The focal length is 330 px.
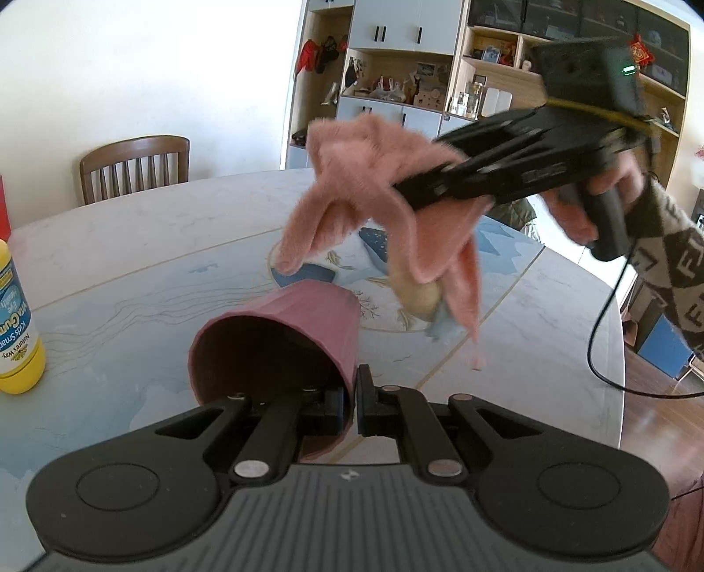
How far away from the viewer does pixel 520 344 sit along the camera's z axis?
316 mm

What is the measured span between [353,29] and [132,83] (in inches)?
86.57

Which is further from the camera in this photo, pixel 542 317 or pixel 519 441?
pixel 542 317

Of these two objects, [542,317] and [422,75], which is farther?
[422,75]

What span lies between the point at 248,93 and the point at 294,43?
348mm

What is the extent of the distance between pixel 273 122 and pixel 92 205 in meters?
1.150

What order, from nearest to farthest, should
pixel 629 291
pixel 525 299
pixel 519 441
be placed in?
pixel 519 441 → pixel 525 299 → pixel 629 291

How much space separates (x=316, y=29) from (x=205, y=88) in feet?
7.882

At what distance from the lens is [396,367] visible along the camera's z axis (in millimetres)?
266

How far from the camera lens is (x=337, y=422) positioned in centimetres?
8.9

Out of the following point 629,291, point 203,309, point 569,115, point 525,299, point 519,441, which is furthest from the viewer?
point 629,291

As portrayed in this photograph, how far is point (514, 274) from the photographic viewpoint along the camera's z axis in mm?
462

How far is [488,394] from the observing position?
25.1cm

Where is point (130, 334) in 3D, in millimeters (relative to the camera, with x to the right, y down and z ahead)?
(-192, 38, 241)

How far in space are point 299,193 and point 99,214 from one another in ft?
1.261

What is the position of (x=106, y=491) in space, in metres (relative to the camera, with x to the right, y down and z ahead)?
(-0.046, 0.038, 0.041)

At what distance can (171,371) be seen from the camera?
22.0cm

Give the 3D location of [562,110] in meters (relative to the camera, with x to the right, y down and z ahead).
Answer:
(0.150, -0.126, 0.167)

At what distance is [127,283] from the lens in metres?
0.300

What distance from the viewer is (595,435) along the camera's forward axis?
0.215 m

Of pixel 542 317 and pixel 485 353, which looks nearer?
pixel 485 353

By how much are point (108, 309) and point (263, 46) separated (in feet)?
4.623

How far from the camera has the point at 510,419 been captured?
0.237 feet
